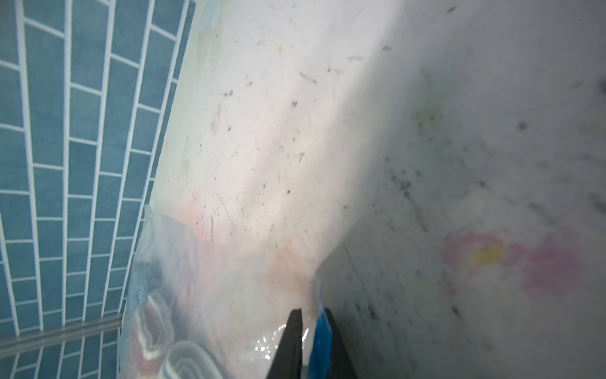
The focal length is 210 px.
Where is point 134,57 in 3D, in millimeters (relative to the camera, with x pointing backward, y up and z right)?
(-353, 214, -284)

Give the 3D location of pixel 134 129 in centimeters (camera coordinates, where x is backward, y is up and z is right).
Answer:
(-41.5, 12.3, -33.5)

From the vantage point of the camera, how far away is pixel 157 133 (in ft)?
1.446

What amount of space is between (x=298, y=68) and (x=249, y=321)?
0.155 m

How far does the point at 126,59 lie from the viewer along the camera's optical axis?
1.144 ft

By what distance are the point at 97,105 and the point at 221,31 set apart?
297 millimetres

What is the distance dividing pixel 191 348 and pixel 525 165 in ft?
0.829

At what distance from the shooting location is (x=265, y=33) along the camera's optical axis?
16.4cm

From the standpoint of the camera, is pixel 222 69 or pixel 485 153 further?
pixel 222 69

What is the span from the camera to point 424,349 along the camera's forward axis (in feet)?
0.228

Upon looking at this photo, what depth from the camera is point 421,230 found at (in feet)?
0.240

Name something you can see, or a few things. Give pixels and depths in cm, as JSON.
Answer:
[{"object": "blue strip", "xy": [323, 331], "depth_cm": 8.0}]

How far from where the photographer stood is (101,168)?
1.410 ft

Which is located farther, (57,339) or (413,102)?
(57,339)

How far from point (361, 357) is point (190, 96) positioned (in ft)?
1.138

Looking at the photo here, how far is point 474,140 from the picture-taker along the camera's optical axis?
0.065 metres

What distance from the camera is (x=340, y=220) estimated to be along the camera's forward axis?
0.097 m

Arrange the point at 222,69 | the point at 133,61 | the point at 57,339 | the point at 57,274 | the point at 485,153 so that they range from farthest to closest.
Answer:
the point at 57,339 → the point at 57,274 → the point at 133,61 → the point at 222,69 → the point at 485,153
